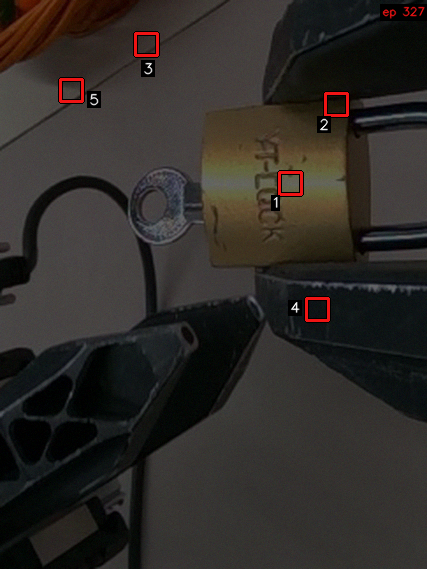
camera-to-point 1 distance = 9.4cm
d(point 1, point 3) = 32.7cm
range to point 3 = 39.3cm
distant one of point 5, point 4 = point 5
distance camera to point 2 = 9.5cm
